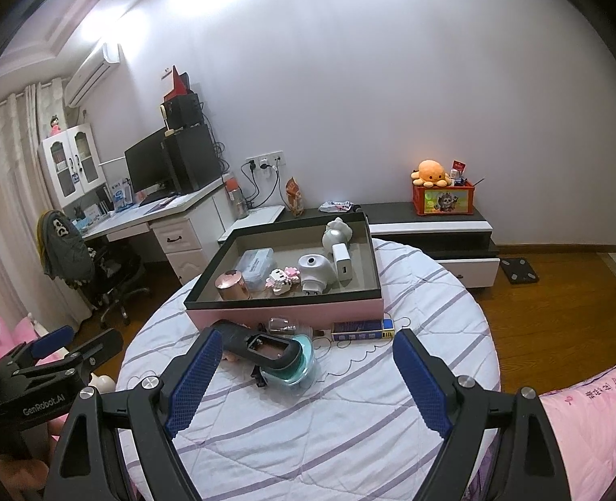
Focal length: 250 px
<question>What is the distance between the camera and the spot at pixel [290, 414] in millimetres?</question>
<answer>The spot at pixel [290, 414] lies at roughly 216 mm from the camera.</answer>
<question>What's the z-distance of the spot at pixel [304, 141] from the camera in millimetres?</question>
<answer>Judging by eye, the spot at pixel [304, 141] is 1337 mm from the camera.</answer>
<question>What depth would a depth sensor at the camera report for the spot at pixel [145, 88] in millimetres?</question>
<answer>The range from the camera to the spot at pixel [145, 88] is 1264 mm.</answer>
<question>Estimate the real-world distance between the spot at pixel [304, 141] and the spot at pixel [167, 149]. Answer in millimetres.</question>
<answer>Straight-line distance, the spot at pixel [304, 141] to the spot at pixel [167, 149]: 781 mm.</answer>
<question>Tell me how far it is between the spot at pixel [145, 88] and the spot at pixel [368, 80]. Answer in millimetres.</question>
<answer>The spot at pixel [145, 88] and the spot at pixel [368, 80] sit about 1571 mm from each other.</answer>
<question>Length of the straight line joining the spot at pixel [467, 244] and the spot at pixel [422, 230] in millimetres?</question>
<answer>The spot at pixel [422, 230] lies at a distance from the spot at pixel [467, 244] of about 270 mm.</answer>
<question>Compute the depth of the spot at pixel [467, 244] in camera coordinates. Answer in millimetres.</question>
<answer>The scene depth at the spot at pixel [467, 244] is 1062 mm.</answer>
